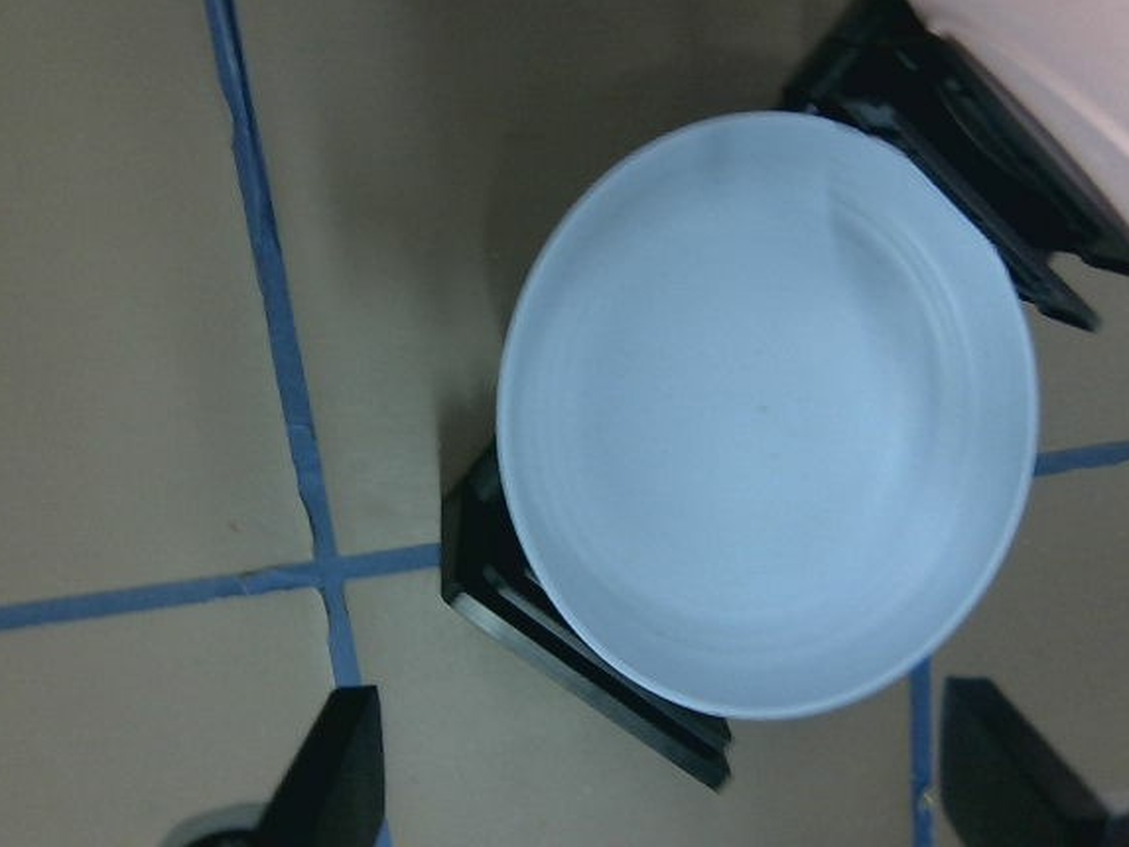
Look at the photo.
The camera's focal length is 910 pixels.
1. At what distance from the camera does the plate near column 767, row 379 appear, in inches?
13.2 in
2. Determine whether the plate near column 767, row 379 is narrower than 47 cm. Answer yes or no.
Yes
